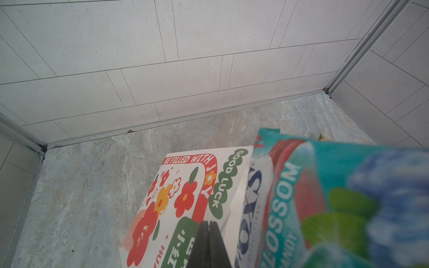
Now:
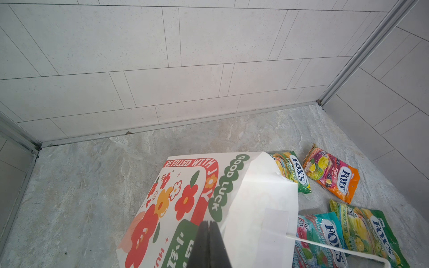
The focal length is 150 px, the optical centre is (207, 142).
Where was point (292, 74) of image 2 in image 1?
[296, 62]
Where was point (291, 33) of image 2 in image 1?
[293, 17]
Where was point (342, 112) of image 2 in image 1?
[351, 99]
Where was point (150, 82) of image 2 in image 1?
[148, 79]
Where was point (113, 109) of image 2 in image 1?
[113, 108]
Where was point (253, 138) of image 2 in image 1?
[256, 131]
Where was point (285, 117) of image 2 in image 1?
[289, 108]
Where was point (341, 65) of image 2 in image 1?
[350, 49]
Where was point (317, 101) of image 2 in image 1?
[324, 89]
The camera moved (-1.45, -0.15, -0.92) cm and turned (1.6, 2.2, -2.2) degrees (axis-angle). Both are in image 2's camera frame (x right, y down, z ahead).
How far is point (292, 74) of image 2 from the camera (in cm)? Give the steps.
In image 1: (296, 62)
Lens distortion: small, but non-square pixels can throw off triangulation
Depth ≈ 58.7 cm
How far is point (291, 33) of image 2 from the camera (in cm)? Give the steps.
In image 1: (293, 17)
Lens distortion: small, but non-square pixels can throw off triangulation
Depth ≈ 46.0 cm
